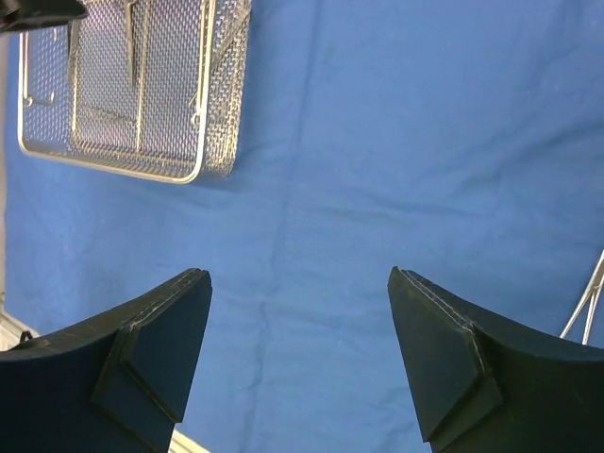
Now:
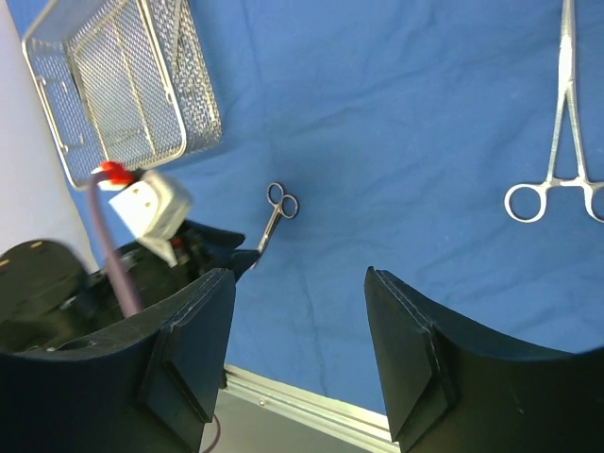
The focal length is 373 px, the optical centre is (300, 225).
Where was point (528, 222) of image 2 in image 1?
hidden
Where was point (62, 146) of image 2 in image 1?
[26, 97]
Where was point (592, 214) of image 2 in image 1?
hidden
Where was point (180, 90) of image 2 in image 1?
[211, 116]
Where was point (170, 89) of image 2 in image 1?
[203, 111]
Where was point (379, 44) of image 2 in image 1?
[438, 172]
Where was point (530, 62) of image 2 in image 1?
[571, 256]
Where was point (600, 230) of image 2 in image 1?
hidden
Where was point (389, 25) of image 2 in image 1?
[455, 160]
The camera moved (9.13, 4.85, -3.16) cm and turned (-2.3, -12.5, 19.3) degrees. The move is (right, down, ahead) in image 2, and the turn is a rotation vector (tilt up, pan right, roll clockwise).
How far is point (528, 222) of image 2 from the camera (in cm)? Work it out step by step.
Match in image 1: hidden, so can't triangulate
Depth by eye ≈ 28.6 cm
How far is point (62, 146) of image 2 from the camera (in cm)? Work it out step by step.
Match in image 1: (26, 97)
Lens distortion: small
With the camera's turn undone = (26, 97) rotated by (2.3, 12.5, -19.3) degrees = (108, 172)
Shift in x = 108 - 62 = 46 px
Pixels from centre = 108 - 300 = -192 px
Depth = (focal length × move right - pixels from centre × move ahead) / shift = (373 × 9.13 - (-192) × (-3.16)) / 46 = (3405.49 - 606.72) / 46 = 2798.77 / 46 = 60.8 cm
